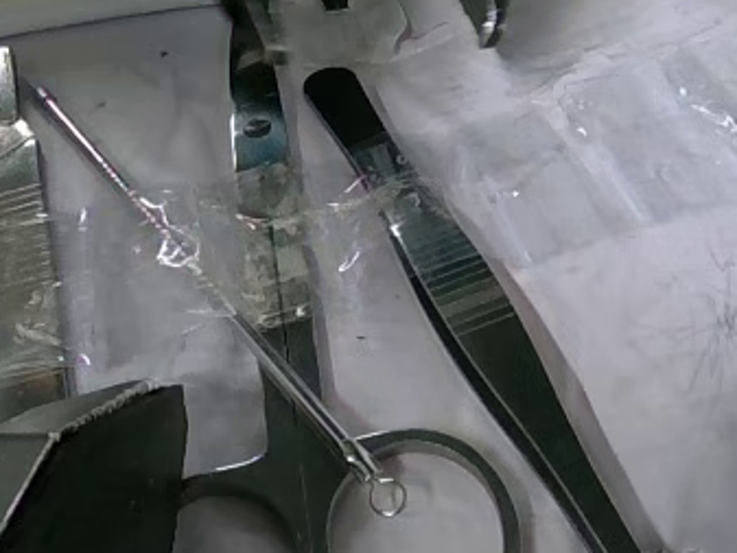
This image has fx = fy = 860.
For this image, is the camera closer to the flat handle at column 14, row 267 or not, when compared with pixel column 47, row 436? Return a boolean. False
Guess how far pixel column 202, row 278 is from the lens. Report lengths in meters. Maybe 0.134 meters.
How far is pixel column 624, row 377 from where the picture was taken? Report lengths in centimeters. The depth is 11.3 centimeters.
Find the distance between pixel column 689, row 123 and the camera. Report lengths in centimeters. Close to 14.9 centimeters.
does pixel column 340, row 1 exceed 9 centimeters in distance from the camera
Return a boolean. True
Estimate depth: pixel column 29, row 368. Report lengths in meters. I'd say 0.122 meters.
